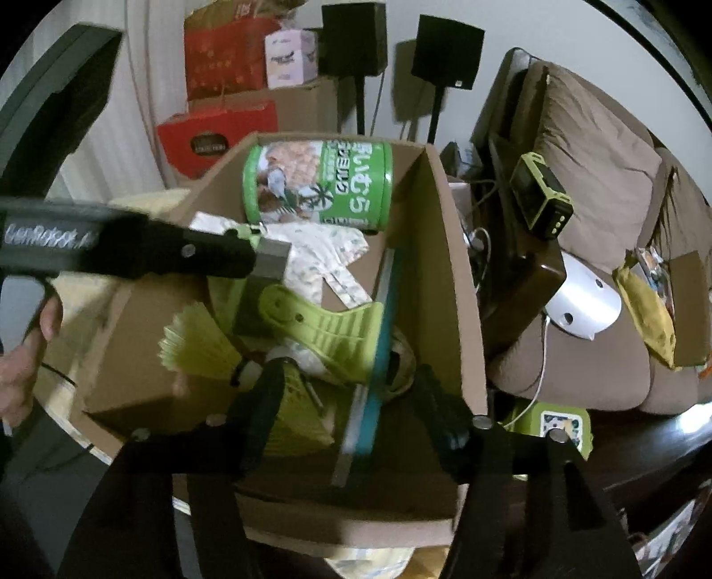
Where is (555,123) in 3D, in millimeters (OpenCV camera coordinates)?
(529, -438, 448)

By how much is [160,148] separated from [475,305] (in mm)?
792

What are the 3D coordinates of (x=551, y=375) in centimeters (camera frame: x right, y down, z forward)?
(38.9, 15.6, 40.6)

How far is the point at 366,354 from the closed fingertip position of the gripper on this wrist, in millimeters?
79

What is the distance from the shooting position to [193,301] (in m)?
0.220

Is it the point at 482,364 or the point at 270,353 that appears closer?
the point at 482,364

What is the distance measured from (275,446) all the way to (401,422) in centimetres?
9.0

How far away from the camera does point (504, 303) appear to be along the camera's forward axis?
0.387 metres

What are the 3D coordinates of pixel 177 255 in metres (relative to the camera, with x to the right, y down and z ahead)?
(-0.066, -0.015, 0.090)

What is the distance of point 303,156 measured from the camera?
9.23 inches

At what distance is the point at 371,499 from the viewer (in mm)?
144

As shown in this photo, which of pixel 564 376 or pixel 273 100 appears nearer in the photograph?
pixel 564 376

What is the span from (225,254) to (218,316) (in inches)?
4.50

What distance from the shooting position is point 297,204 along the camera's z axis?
24.8 centimetres

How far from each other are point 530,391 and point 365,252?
435 mm

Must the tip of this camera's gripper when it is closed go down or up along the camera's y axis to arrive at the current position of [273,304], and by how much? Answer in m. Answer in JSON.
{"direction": "up", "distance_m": 0.029}

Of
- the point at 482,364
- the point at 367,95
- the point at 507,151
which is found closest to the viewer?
the point at 482,364

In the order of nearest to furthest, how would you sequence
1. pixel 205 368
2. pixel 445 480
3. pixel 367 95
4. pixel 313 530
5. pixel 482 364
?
1. pixel 313 530
2. pixel 445 480
3. pixel 482 364
4. pixel 205 368
5. pixel 367 95

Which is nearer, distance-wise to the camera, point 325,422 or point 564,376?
point 325,422

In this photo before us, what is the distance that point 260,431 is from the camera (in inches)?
3.10

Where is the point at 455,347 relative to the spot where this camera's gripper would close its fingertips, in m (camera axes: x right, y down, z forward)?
(0.057, -0.008, 0.012)

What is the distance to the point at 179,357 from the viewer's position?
0.171 metres

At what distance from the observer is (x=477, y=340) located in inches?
5.37

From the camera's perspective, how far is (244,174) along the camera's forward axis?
0.766 feet

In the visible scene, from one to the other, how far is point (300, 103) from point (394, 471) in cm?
68.4

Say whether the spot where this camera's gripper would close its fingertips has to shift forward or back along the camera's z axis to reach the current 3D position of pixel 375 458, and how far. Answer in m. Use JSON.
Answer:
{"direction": "forward", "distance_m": 0.038}

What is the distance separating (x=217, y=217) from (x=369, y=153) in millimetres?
154
